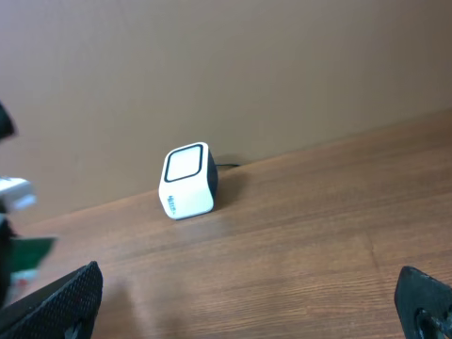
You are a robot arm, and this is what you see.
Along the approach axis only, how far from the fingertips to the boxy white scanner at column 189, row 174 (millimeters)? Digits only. 394
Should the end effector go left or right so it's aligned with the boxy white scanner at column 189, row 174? left
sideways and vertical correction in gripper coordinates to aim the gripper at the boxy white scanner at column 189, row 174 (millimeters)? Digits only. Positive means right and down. [-102, 153]
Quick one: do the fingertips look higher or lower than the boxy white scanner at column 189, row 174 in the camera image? lower
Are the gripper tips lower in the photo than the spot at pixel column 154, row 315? no
